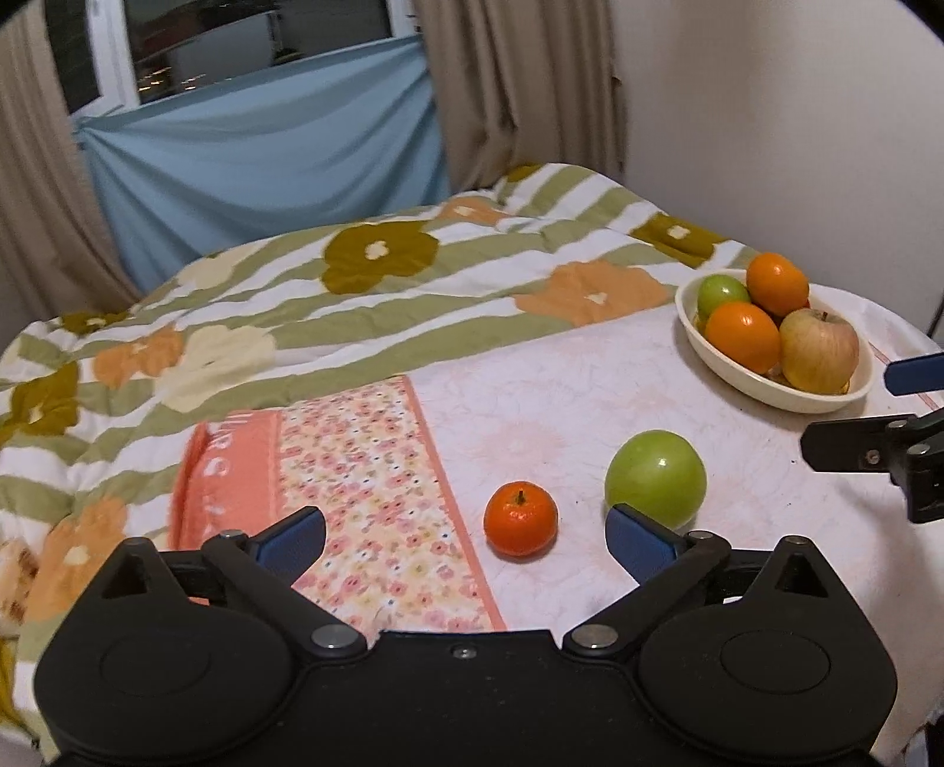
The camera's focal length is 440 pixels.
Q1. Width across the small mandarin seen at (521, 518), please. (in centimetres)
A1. 3.9 cm, roughly.

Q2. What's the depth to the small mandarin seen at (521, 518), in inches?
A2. Roughly 8.4 in.

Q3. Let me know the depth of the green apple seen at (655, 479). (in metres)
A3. That's 0.198 m.

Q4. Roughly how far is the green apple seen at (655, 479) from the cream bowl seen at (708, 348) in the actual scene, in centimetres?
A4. Around 14.3 cm, point to point.

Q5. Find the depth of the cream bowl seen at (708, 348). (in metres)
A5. I'd say 0.282 m.

